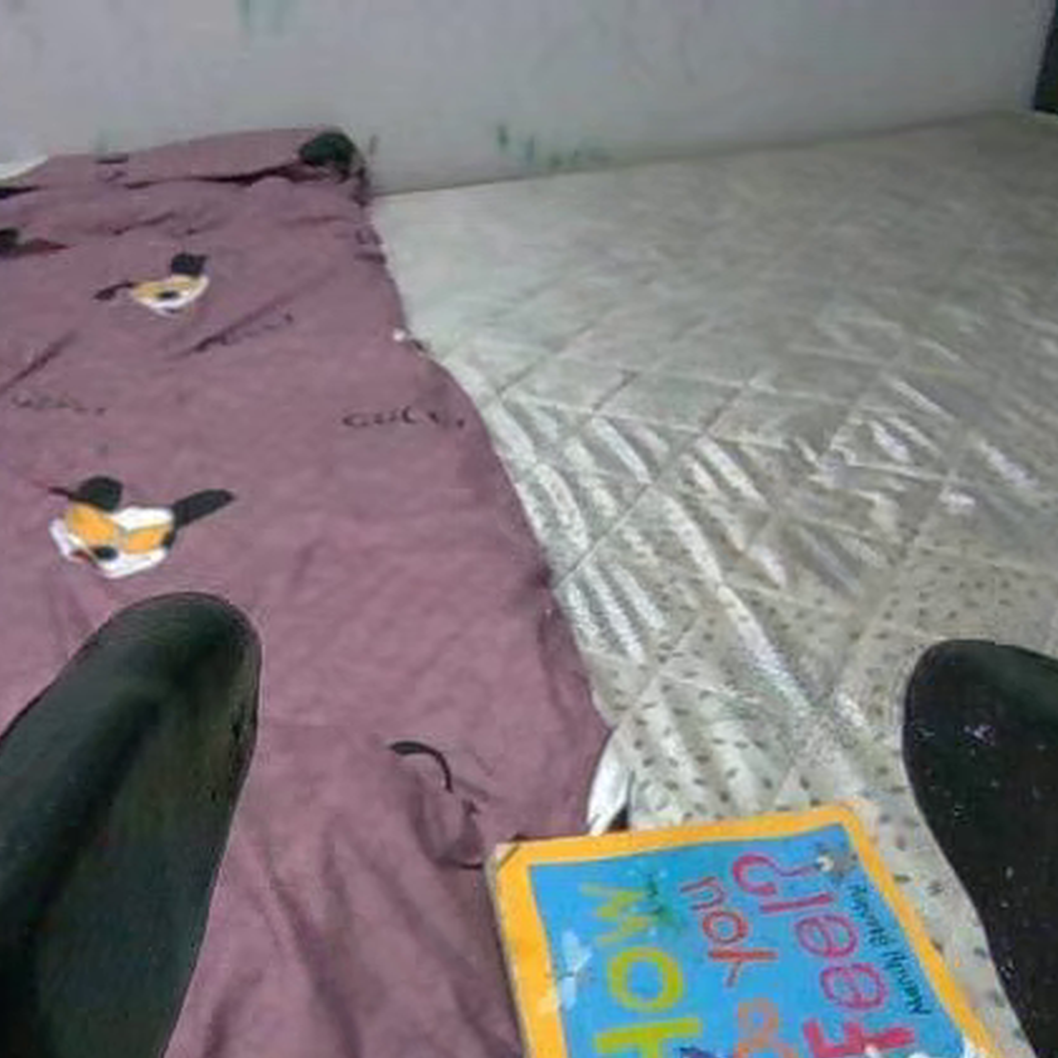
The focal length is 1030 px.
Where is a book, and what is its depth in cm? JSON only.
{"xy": [749, 1021], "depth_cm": 42.1}
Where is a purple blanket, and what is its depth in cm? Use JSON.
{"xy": [84, 389], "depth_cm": 92.3}
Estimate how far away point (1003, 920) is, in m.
0.09
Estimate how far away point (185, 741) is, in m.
0.08
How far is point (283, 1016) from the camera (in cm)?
37.6
